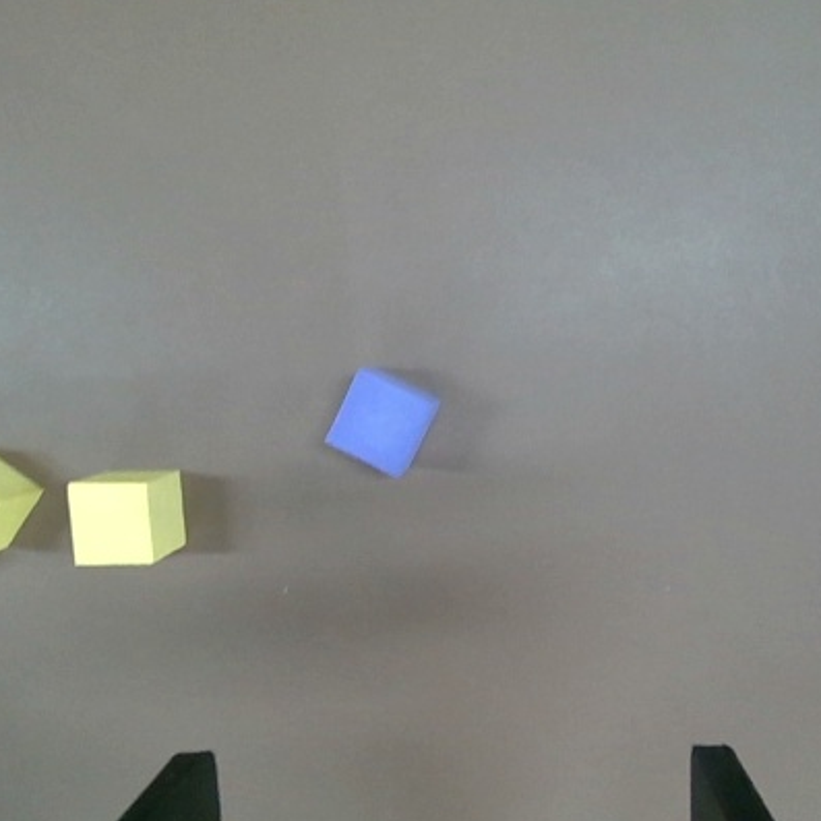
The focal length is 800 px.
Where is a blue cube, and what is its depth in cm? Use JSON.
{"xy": [383, 420], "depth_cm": 57.1}
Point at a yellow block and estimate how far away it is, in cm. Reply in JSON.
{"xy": [125, 513], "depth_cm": 58.9}
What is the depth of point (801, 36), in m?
0.577
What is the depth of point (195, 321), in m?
0.626
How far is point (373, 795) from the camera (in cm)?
68.5
